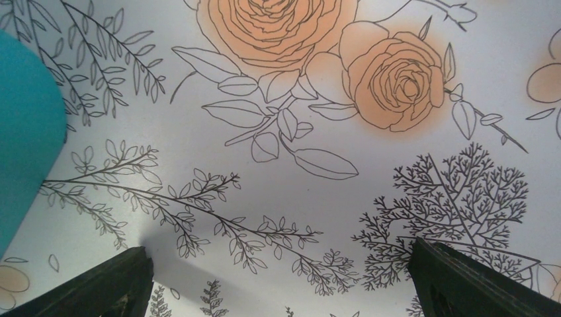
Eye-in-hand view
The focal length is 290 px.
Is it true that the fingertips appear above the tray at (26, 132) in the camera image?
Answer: No
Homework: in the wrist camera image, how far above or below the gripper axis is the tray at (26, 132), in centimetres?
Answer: 4.4 cm up
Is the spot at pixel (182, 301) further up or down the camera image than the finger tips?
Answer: Down
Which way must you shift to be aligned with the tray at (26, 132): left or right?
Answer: Left
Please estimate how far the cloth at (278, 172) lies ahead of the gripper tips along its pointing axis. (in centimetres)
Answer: 0.6 cm
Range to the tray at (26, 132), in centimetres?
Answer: 8.3 cm
